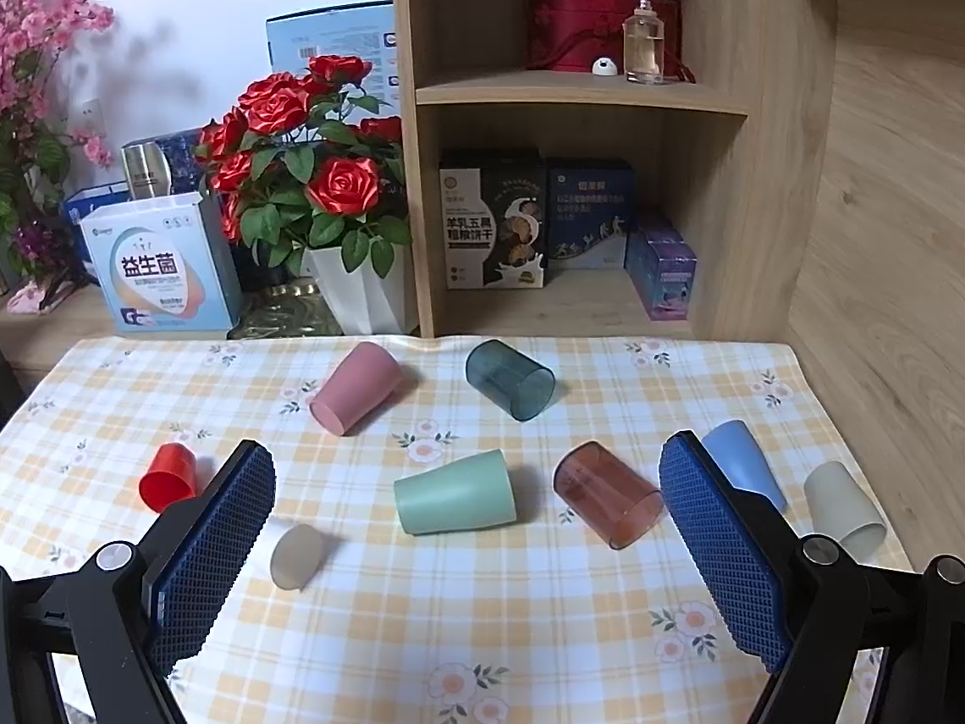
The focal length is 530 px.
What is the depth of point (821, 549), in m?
0.066
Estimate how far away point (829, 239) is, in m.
0.565
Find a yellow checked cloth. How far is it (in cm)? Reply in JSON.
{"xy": [529, 664], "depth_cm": 35.1}
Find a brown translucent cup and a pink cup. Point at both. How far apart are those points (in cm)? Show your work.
Brown translucent cup: at (619, 504), depth ≈ 42.1 cm
Pink cup: at (369, 373), depth ≈ 60.8 cm
Gap in the image plane ≈ 26.3 cm
Depth gap = 60.8 − 42.1 = 18.7 cm
Straight-line distance = √(gap in the image plane² + depth gap²) = √(26.3² + 18.7²) = 32.3 cm
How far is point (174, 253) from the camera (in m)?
0.779
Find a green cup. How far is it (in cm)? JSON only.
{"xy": [463, 495], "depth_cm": 44.9}
